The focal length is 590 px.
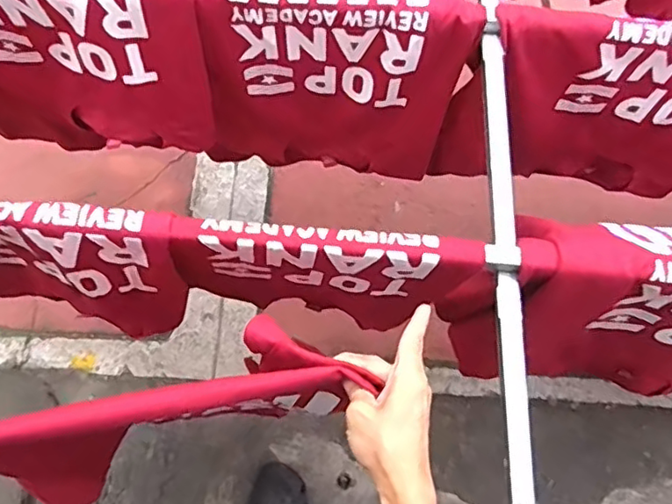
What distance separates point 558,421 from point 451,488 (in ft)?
0.837

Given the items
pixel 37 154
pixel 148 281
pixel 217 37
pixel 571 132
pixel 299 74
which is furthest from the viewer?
pixel 37 154

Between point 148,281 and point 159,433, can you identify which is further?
point 159,433

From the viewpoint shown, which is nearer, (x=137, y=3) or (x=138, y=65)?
(x=137, y=3)

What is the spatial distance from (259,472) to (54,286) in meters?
0.607

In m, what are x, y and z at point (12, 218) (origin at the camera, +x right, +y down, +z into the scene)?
(-0.309, -0.032, 0.553)

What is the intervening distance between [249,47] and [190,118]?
16.6cm

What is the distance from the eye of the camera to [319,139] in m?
0.949

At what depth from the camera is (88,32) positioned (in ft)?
2.313

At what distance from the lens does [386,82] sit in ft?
2.579

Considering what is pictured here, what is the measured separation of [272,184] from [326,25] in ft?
2.190

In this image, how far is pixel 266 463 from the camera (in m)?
1.161

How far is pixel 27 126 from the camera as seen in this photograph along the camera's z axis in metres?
0.964

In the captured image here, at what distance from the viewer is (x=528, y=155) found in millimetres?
949

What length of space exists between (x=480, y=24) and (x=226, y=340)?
2.659ft

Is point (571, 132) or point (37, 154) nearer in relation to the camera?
point (571, 132)

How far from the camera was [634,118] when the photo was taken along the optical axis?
840 millimetres

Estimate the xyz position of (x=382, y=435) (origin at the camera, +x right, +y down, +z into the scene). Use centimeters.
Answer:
(3.5, 13.7, 44.9)

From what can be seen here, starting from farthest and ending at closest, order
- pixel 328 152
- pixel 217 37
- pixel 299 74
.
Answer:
pixel 328 152
pixel 299 74
pixel 217 37

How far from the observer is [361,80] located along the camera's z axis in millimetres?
800

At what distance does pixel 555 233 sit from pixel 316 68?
0.379 meters

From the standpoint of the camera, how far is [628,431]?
121.7cm

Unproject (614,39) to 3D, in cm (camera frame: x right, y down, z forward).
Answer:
(33.1, -25.3, 71.2)
